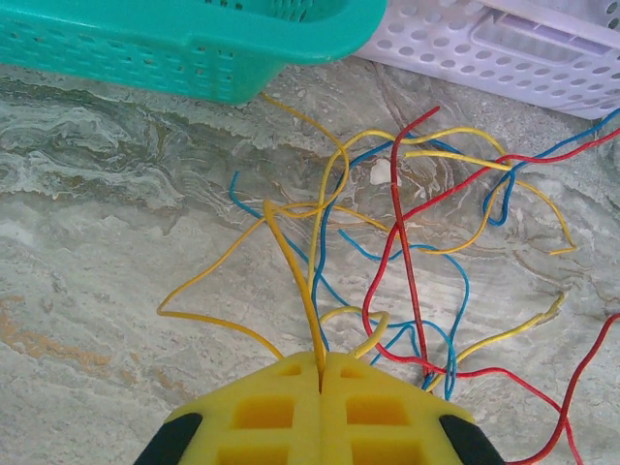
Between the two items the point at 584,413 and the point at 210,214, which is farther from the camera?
the point at 584,413

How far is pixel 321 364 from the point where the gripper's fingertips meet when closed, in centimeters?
1.2

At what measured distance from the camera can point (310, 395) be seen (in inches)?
2.74

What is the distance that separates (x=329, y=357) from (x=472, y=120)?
0.237 metres

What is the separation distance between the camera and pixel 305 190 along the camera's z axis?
0.225 m

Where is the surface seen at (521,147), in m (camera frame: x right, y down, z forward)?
(0.151, -0.062, 0.276)

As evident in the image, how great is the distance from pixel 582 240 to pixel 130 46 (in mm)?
308

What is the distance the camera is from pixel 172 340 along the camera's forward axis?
19.1 centimetres

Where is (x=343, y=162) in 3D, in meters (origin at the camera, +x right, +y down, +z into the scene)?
(0.018, -0.044, 0.235)

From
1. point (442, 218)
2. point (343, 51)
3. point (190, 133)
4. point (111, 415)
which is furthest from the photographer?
point (442, 218)

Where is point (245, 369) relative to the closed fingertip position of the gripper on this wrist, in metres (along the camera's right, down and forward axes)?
(-0.037, 0.036, 0.105)

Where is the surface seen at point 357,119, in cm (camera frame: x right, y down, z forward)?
(2.8, -7.2, 24.3)

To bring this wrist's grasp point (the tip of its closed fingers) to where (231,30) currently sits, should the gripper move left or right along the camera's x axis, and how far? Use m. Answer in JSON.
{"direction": "left", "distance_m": 0.026}

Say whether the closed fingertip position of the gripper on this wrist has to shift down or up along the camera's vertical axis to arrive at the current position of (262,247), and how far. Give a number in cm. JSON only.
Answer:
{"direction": "up", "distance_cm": 2.7}

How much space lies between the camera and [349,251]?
0.738 ft

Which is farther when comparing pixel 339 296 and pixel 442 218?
pixel 442 218

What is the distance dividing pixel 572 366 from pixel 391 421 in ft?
0.814

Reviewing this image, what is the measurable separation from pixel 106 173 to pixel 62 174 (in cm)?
2.0

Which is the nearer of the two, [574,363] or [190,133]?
[190,133]

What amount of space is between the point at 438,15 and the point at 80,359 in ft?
0.801

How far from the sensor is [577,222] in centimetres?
27.8

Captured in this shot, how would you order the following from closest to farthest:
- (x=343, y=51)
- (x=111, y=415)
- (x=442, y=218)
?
(x=343, y=51) < (x=111, y=415) < (x=442, y=218)

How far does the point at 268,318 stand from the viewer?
8.09 inches

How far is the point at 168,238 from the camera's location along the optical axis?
0.199 m

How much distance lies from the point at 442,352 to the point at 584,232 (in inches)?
5.90

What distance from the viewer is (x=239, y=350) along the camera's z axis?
198 millimetres

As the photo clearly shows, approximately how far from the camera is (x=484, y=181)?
0.857 ft
